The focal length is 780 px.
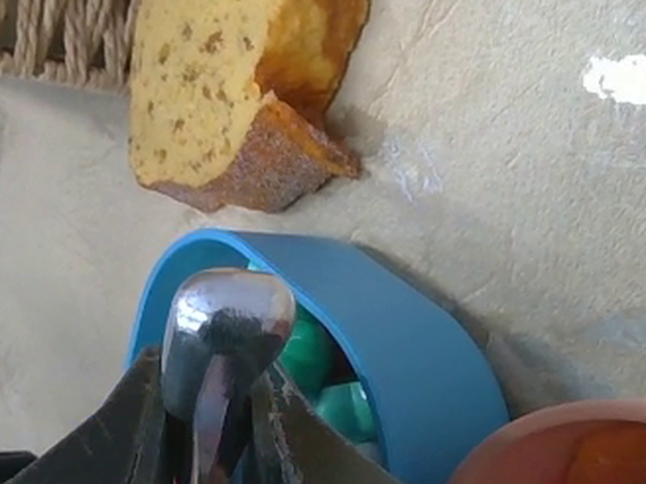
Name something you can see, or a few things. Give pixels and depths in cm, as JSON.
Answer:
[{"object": "metal scoop", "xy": [223, 347], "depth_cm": 9.0}]

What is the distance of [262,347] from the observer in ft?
0.30

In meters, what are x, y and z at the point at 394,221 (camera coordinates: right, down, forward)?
(0.017, -0.005, 0.196)

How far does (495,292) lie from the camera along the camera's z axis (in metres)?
0.17

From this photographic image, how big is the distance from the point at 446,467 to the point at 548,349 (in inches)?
1.44

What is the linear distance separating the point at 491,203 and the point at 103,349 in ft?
0.67

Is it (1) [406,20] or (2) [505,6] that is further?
(1) [406,20]

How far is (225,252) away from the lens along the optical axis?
191mm

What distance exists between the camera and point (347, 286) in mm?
165

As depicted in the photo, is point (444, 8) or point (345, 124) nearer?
point (444, 8)

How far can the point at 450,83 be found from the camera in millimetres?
184

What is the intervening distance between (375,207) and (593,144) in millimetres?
60

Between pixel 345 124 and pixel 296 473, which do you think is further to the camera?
pixel 345 124

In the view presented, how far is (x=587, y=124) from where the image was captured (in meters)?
0.16

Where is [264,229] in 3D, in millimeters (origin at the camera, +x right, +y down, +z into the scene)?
(-18, -4, 237)

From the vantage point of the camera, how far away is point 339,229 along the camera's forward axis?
0.21 meters

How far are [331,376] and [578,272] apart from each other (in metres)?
0.06

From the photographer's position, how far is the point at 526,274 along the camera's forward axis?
0.551 feet
